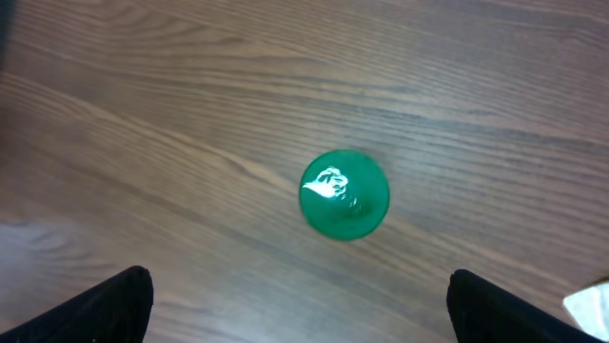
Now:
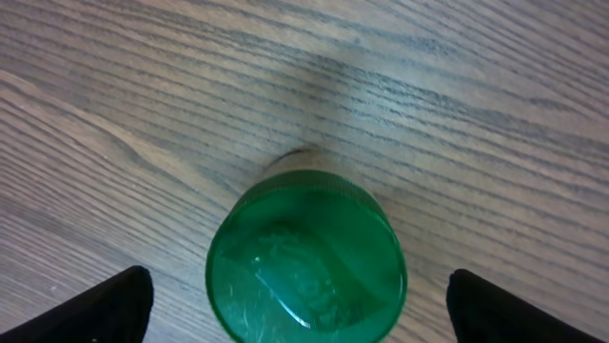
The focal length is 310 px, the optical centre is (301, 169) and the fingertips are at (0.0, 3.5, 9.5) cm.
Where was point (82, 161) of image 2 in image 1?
[212, 176]
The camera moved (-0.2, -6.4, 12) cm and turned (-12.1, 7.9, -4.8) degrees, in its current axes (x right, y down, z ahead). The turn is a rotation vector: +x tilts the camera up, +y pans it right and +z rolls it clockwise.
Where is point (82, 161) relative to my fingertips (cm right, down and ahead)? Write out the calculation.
Match in image 1: (212, 176)
Lens distortion: small
Corrected for the turn = (212, 176) rotated by (12.1, -7.9, 4.8) degrees = (164, 98)
Disparity in x = 164 - 82 = 82 px
Pixels from centre = 164 - 301 = -137 px
Depth = (focal length × move right - pixels from centre × move ahead) / disparity = (310 × (-0.2) - (-137) × 12) / 82 = (-62 - (-1644)) / 82 = 1582 / 82 = 19.3 cm
Right of the camera ≈ -13.8 cm
Down from the camera ≈ -0.5 cm
From the fingertips = (right, down, depth) - fingertips = (-13.8, -0.5, 19.3) - (0.0, 3.5, 9.5) = (-13.8, -4.0, 9.8) cm
Is that point where the fingertips would close? no
